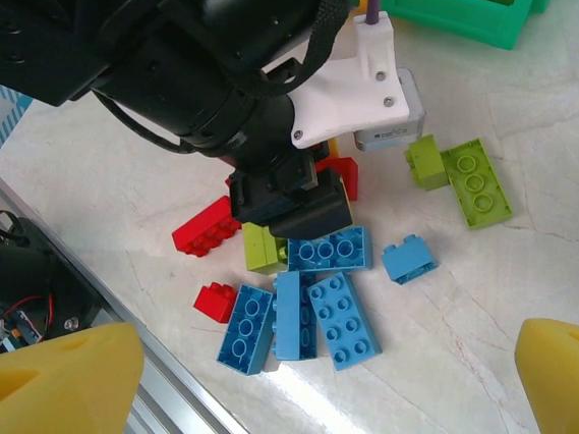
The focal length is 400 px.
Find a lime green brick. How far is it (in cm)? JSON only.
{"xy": [428, 174], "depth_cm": 28.7}
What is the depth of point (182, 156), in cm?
43.2
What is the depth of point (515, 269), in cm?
27.5
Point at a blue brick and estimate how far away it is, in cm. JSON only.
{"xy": [344, 324], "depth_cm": 28.6}
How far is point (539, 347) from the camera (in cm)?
8.4
